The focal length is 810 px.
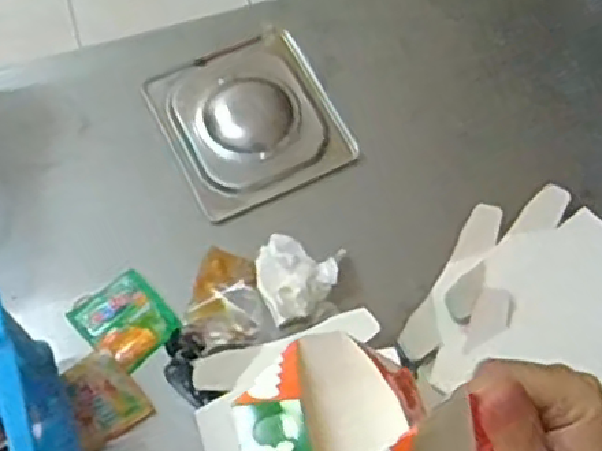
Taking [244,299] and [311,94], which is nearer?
[244,299]

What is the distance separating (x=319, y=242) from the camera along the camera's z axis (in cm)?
77.2

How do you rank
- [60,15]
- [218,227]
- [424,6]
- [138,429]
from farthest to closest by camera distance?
[60,15] → [424,6] → [218,227] → [138,429]

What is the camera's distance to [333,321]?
0.694 m

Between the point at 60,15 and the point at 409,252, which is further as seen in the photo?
the point at 60,15

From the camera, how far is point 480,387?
0.321 m

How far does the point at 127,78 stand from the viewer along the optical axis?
32.49 inches

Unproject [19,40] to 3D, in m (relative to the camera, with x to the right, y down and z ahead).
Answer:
(-0.657, -0.433, 1.919)

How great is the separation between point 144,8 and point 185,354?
148.2 cm

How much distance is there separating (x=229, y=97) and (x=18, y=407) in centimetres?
39.1

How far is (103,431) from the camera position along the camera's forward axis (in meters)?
0.700

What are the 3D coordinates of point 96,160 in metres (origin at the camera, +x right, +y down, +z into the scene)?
(-0.202, -0.064, 0.811)

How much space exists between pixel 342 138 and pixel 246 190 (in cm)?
10.9

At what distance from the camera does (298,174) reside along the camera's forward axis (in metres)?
0.789

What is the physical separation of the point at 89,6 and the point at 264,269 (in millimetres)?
1353

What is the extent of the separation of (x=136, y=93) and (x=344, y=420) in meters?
0.499

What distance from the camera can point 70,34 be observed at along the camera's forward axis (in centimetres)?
187.2

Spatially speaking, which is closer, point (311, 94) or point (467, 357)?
point (467, 357)

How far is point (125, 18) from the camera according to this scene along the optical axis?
1.984m

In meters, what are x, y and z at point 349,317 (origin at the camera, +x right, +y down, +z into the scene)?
(0.041, 0.078, 0.685)

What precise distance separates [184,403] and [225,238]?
0.161 metres

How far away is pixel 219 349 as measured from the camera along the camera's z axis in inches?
27.96

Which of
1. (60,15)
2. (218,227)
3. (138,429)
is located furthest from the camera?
(60,15)
